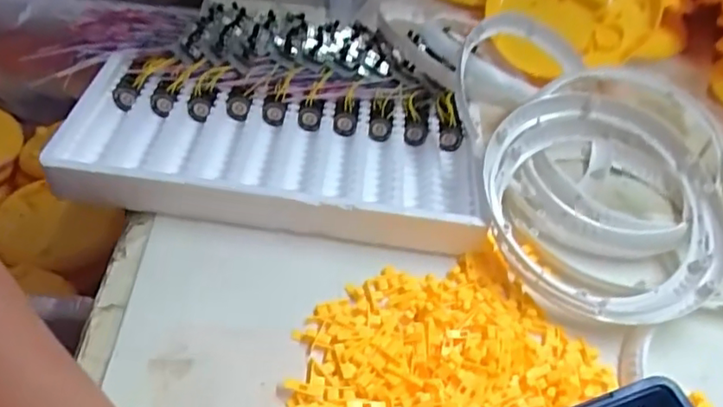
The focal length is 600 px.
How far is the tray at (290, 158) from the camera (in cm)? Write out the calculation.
Edges: (42, 152), (486, 228)
Actual size ≈ 37.4 cm
Size in pixels = √((486 - 42)² + (228 - 152)²) = 450 px
Depth = focal length × actual size / size in pixels = 600 × 37.4 / 450 = 49.9 cm
